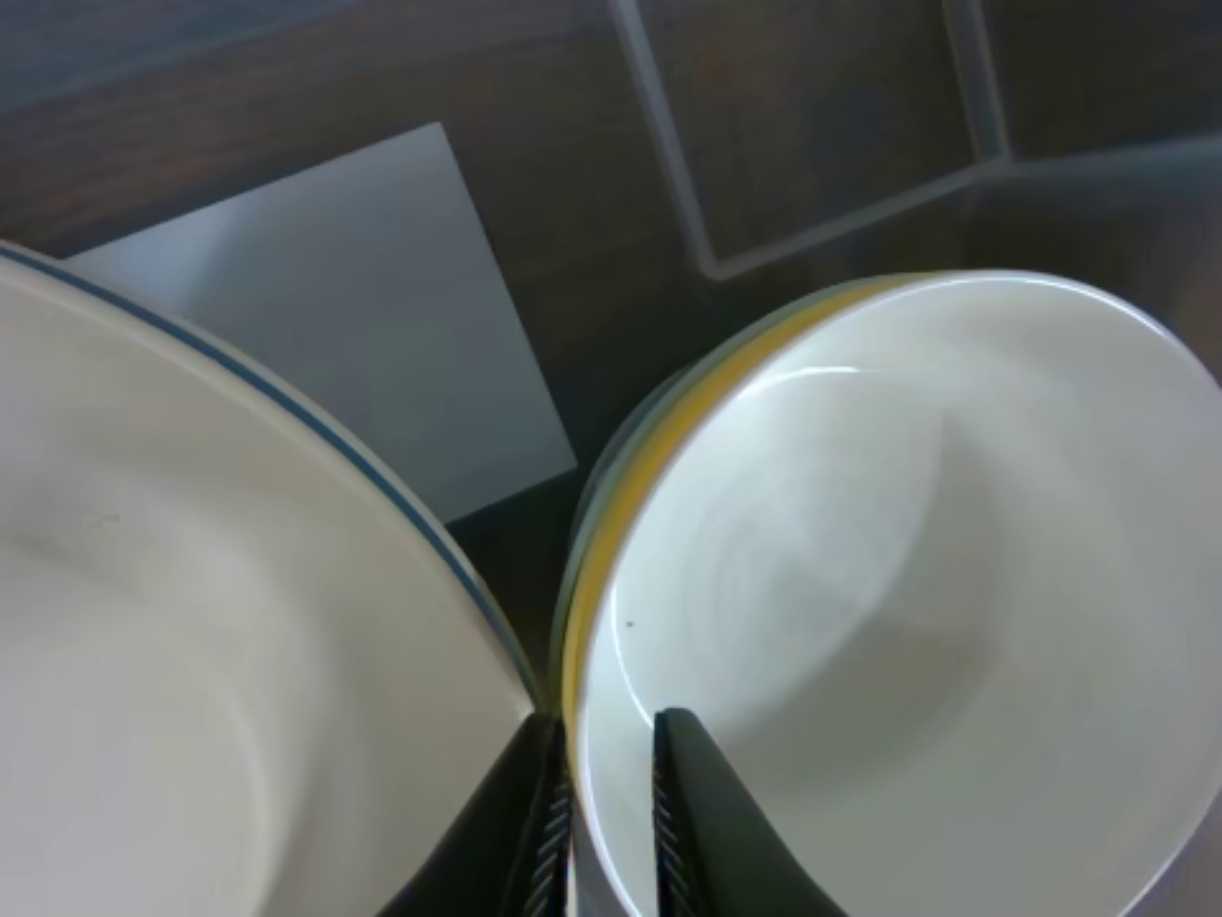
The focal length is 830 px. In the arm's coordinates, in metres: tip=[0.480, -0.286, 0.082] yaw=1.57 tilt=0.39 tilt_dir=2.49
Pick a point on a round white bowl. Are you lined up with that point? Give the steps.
Round white bowl: at (920, 561)
Going straight down, the gripper lands at: (519, 564)
Error right in the image: about 0.077 m
Error up in the image: about 0.003 m
Image right, in the arm's axes = (cos(yaw), sin(yaw)) = (cos(1.57), sin(1.57)) = (0.001, 1.000)
Image up, in the arm's axes = (-sin(yaw), cos(yaw)) = (-1.000, 0.001)
Move = error right * image right + error up * image up = 0.077 * (0.001, 1.000) + 0.003 * (-1.000, 0.001) = (-0.003, 0.077) m
New position = tip + move = (0.480, -0.286) + (-0.003, 0.077) = (0.477, -0.209) m
Distance to move = sqrt((-0.003)^2 + 0.077^2) = 0.077 m
Lined up (within 0.02 m)? 0.077 >= 0.02, so no
